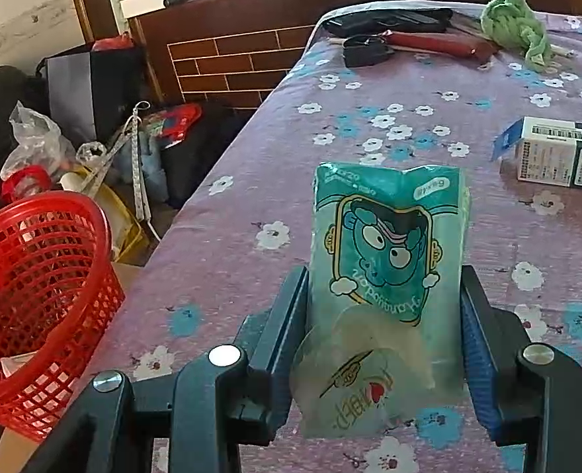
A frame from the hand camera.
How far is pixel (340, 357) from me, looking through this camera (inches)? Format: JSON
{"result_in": 4.0}
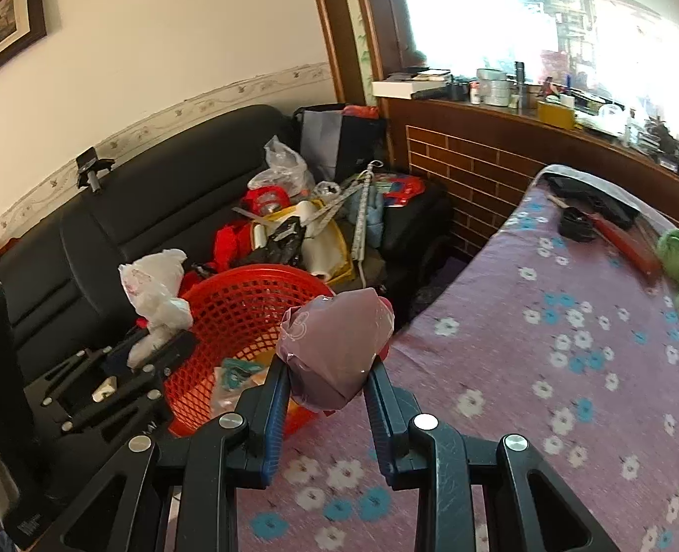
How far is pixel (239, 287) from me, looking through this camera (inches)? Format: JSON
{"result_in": 13.5}
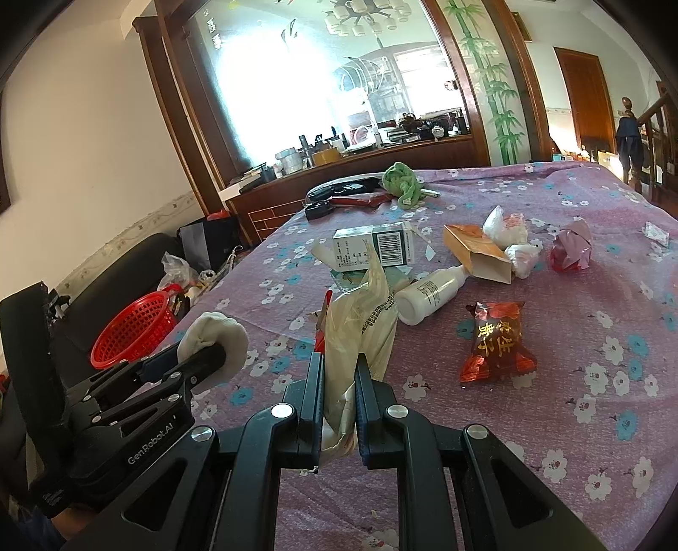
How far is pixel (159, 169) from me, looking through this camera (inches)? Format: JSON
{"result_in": 49.1}
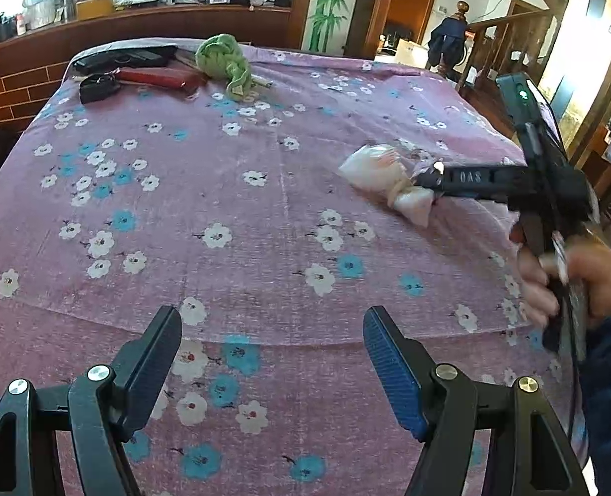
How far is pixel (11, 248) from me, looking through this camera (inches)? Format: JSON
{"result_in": 6.6}
